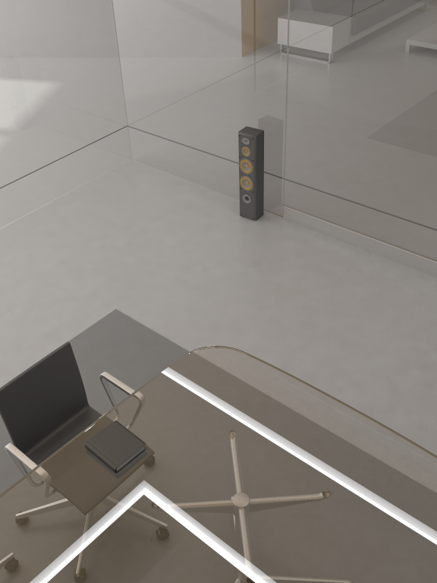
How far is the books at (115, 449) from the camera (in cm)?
261.7
